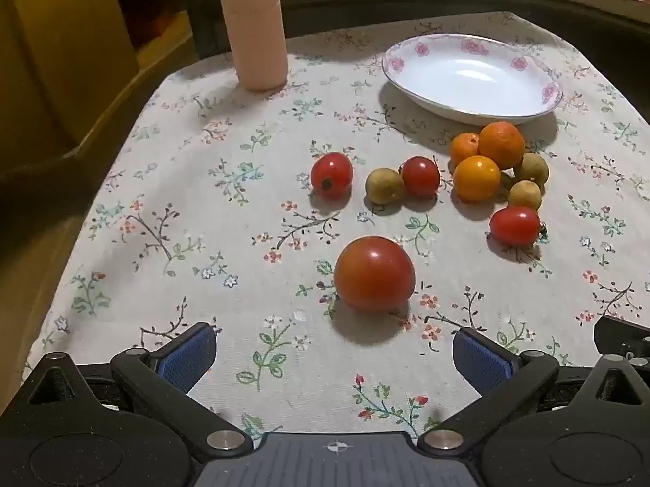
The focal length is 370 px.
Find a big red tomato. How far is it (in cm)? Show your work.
Position in the image: (374, 273)
Edges: (334, 274), (414, 274)
Size in pixels = 414 − 334 = 80 px
True size ≈ 4.3 cm
Distance from the camera = focal length × true size / size in pixels = 370 × 4.3 / 80 = 19.9 cm
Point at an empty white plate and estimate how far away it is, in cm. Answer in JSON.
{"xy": [542, 78], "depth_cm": 32.3}
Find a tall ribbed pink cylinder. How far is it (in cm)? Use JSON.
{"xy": [249, 5], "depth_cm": 30.0}
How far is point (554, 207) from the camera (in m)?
0.250
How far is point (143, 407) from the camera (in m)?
0.072
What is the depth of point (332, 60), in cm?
41.8
